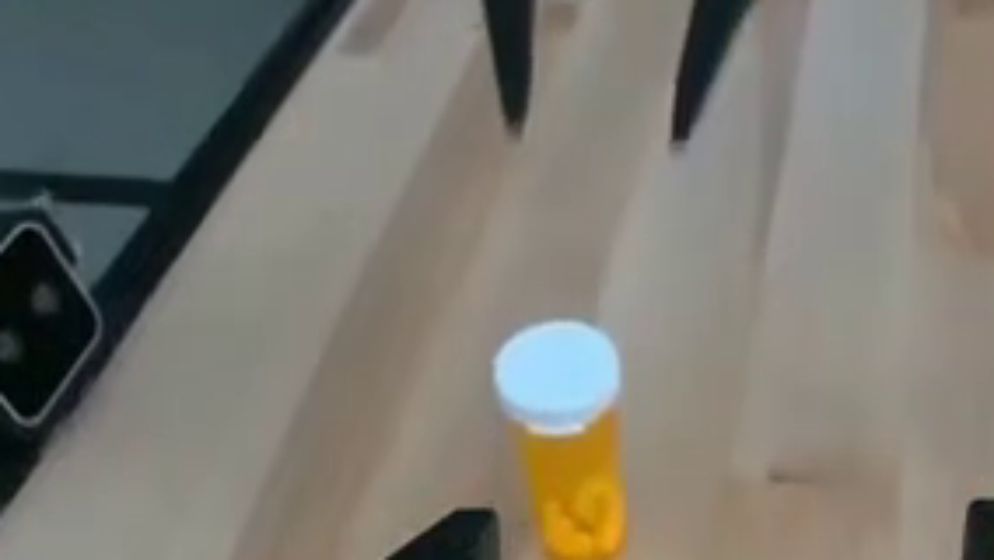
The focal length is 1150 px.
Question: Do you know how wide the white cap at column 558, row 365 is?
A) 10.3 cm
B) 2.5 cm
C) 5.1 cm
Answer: B

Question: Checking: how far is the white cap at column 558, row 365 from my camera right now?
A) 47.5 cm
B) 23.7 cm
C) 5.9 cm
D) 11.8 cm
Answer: B

